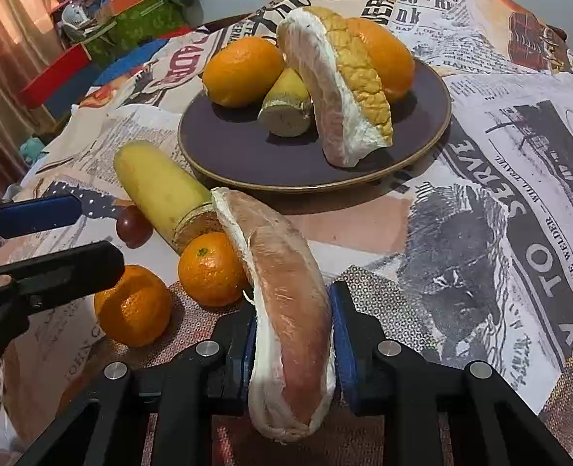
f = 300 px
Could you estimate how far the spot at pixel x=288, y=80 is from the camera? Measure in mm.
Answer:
179 mm
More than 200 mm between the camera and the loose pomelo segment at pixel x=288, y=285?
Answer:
No
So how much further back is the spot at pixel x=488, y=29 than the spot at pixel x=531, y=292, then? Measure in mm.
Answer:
165 mm
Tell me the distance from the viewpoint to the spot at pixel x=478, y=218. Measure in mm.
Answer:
127 mm
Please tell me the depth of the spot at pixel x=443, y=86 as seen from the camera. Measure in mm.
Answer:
173 mm
